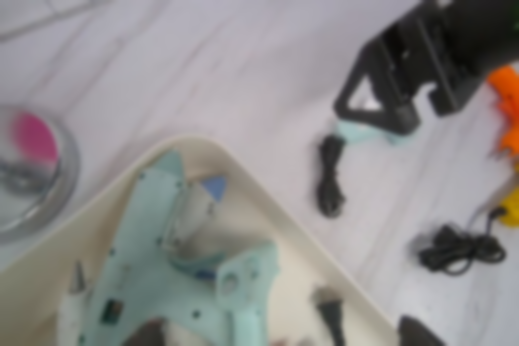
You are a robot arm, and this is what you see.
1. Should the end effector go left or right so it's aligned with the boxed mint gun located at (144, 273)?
Left
